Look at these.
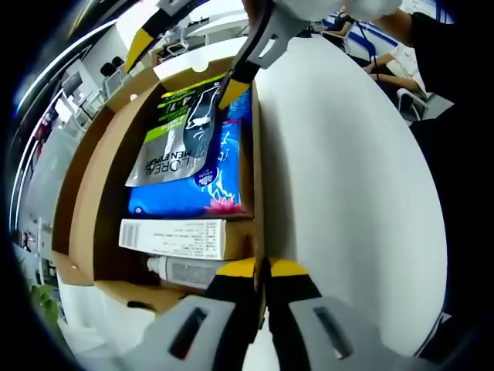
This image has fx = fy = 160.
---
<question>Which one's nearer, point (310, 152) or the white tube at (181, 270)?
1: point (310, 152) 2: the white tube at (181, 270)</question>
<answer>2</answer>
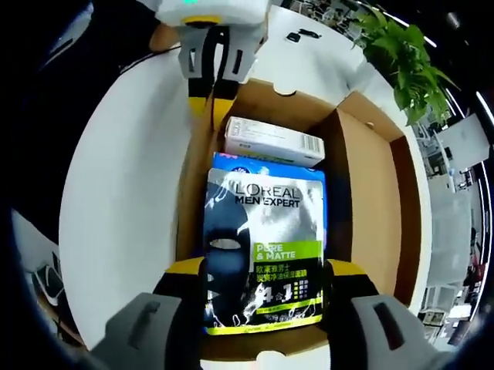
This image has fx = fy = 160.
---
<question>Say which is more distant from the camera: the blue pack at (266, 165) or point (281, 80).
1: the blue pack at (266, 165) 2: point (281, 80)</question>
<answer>2</answer>
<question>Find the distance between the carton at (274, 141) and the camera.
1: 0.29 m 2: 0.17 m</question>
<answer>2</answer>
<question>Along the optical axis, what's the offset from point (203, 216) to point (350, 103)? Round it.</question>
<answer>0.04 m</answer>
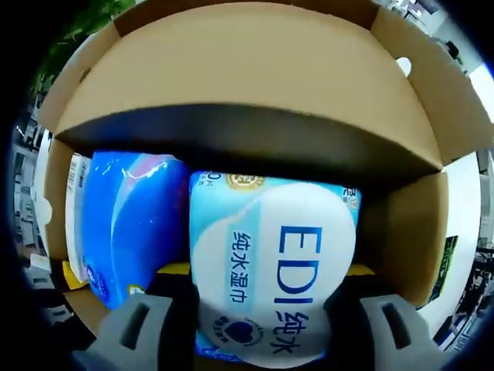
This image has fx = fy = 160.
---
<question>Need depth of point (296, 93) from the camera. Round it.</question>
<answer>0.04 m</answer>
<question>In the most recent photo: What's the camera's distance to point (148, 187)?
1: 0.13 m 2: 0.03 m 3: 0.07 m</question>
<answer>3</answer>
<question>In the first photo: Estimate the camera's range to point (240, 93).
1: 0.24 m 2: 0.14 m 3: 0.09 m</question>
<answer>2</answer>
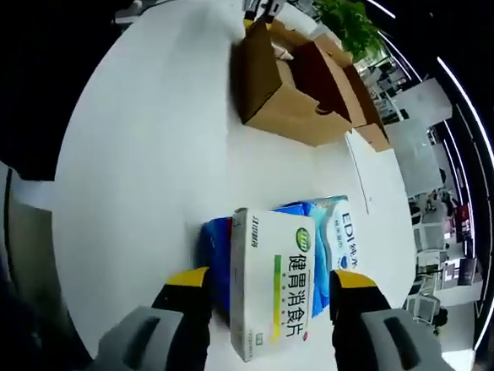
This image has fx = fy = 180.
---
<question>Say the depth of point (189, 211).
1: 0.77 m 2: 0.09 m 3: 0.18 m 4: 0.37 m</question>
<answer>3</answer>
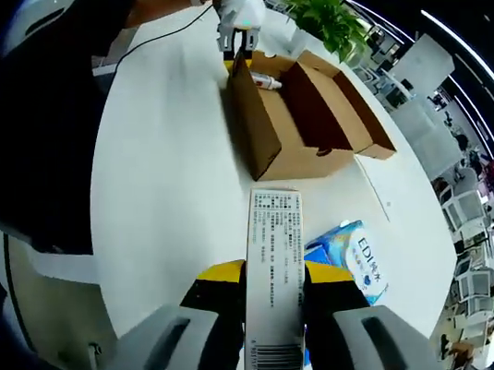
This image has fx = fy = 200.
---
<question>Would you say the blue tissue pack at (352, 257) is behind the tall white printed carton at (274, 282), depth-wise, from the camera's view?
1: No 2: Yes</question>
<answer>2</answer>
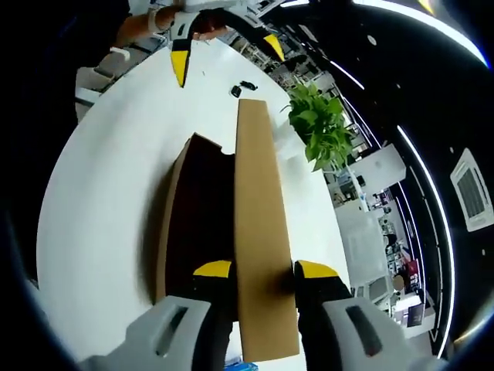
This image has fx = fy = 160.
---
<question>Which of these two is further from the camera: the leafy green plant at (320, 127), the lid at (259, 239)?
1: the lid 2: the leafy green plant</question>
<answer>2</answer>
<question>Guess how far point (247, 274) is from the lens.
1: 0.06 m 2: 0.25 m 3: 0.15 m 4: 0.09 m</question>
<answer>4</answer>
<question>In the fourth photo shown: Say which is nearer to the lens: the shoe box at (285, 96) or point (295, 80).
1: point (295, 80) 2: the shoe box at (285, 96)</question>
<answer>2</answer>
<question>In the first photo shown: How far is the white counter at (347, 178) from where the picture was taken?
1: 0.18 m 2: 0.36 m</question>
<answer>1</answer>
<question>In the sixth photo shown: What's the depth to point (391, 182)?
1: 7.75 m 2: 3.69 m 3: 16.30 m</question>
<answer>2</answer>
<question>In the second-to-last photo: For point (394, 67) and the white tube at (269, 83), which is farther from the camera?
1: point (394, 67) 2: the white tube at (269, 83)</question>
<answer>1</answer>
